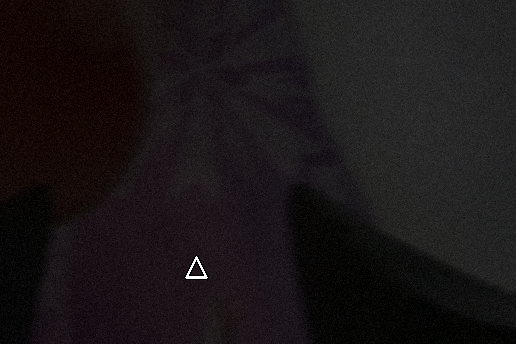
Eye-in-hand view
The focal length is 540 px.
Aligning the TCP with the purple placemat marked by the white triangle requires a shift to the right.
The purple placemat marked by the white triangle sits 28.3 cm from the camera.
